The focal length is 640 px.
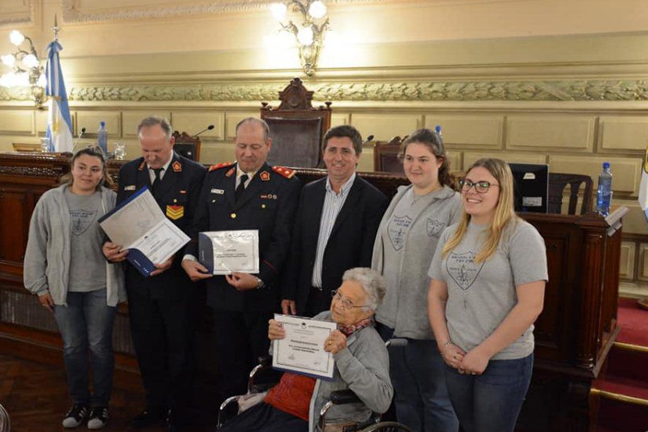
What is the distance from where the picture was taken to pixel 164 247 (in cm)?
285

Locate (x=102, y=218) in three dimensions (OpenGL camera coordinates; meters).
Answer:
(-1.01, -0.01, -2.90)

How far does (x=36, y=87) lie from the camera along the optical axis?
25.1 ft

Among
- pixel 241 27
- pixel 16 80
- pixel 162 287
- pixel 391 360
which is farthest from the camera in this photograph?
pixel 16 80

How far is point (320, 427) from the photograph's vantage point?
205cm

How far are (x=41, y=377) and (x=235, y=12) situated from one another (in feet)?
13.3

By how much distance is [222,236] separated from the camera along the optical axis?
2.68 metres

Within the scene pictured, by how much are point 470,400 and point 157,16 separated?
5.92 metres

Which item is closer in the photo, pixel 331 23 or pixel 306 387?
pixel 306 387

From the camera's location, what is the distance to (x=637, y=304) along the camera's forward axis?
4.45 meters

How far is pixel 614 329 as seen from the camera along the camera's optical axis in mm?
3457

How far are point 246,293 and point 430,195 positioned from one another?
91cm

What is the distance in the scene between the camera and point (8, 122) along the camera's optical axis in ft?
26.1

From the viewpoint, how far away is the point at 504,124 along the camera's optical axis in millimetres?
5212

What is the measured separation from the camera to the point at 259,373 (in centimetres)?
290

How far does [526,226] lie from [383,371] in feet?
2.12

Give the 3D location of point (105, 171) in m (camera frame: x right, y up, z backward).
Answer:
(-1.08, 0.22, -3.15)

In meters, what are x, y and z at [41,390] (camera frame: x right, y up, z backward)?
(-1.62, -1.00, -3.64)

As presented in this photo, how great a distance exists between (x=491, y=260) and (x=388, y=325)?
0.55 m

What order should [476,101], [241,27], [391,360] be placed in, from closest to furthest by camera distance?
[391,360], [476,101], [241,27]

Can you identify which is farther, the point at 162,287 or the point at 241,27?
the point at 241,27

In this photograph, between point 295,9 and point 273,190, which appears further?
point 295,9

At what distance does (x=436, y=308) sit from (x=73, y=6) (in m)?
6.71
